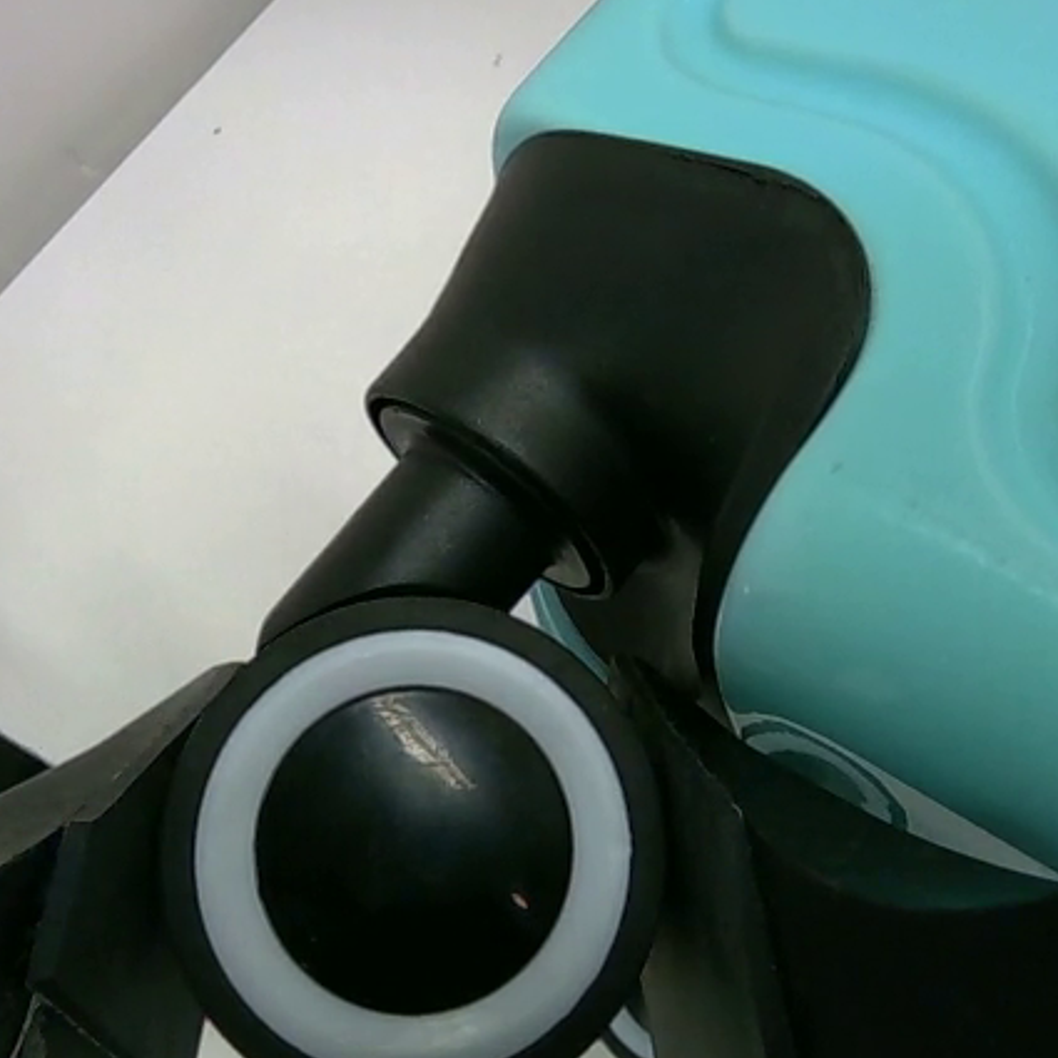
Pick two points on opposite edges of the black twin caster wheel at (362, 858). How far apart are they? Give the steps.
Real span ≈ 4.9 cm
Edges: (165, 858), (658, 858)
Apparent span = 658 - 165 = 493 px
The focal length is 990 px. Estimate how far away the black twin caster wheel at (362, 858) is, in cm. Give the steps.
Distance from the camera = focal length · real span / apparent span = 990 · 4.9 / 493 = 9.8 cm
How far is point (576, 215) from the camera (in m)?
0.118
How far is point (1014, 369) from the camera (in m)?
0.091
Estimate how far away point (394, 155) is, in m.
0.537
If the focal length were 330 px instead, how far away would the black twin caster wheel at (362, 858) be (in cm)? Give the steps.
Distance from the camera = focal length · real span / apparent span = 330 · 4.9 / 493 = 3.3 cm
